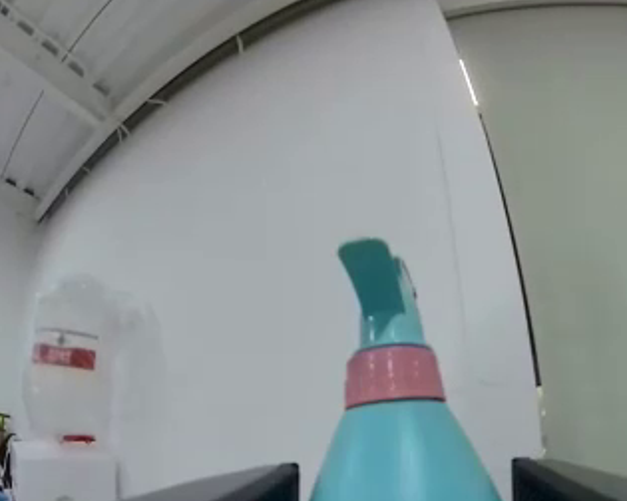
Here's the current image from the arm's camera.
Query: From where this photo was taken, how far away is the surface at (317,376)? Answer in centimetres.
Result: 49.4
Query: Can you tell me whether the surface at (174,158) or the surface at (624,424) is closer to the camera?
Result: surface at (624,424)
Query: Between the surface at (287,189) and the surface at (560,307), which is at greater depth?
Result: surface at (287,189)
Query: Is the surface at (301,249) further away from the camera than the surface at (536,305)? Reply YES or NO.
Result: YES
Query: Please compute the straight-line distance between the surface at (174,158) and the surface at (287,189). Answer in centimetres.
Result: 80.2
Query: Please give distance of the surface at (536,305) from the surface at (301,249). Answer in centimetres.
Result: 49.7
